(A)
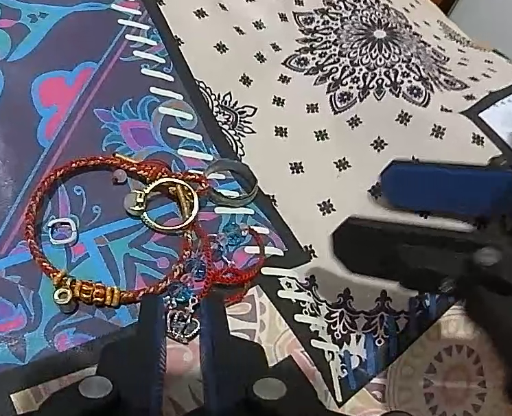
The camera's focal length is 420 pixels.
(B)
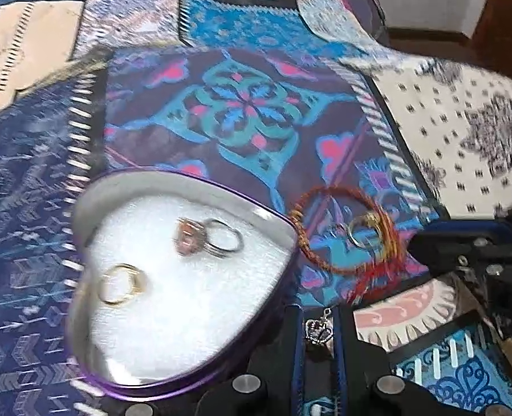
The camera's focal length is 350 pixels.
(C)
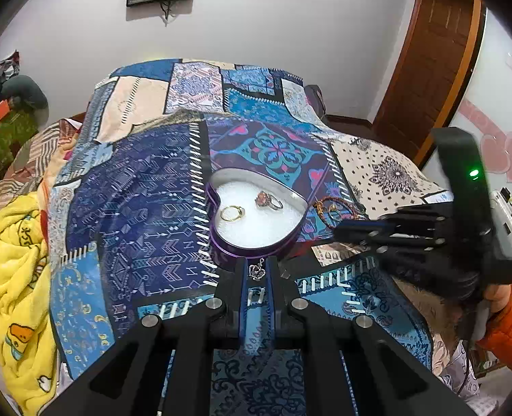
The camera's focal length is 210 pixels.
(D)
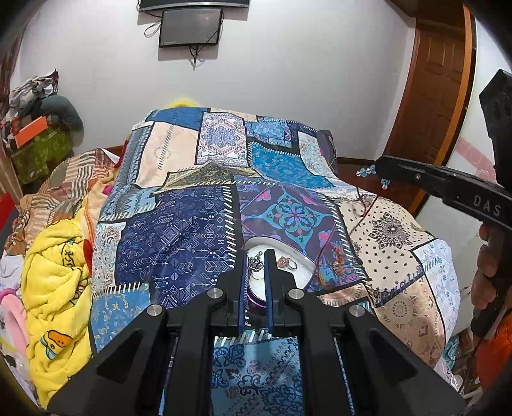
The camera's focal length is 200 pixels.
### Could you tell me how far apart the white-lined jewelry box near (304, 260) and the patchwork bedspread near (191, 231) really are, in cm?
About 16.7 cm

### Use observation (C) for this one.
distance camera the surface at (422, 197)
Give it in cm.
About 24.9 cm

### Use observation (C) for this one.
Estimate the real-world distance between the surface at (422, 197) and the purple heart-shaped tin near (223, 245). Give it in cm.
About 30.3 cm

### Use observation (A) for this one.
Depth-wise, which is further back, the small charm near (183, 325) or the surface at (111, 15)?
The surface at (111, 15)

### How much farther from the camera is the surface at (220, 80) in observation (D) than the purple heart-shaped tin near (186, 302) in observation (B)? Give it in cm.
105.4 cm

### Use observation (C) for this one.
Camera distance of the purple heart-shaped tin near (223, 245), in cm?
About 16.4 cm

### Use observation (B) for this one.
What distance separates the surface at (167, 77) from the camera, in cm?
About 23.2 cm

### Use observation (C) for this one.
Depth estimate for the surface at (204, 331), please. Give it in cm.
About 6.2 cm

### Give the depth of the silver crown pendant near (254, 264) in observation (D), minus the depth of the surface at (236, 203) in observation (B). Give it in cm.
8.1 cm

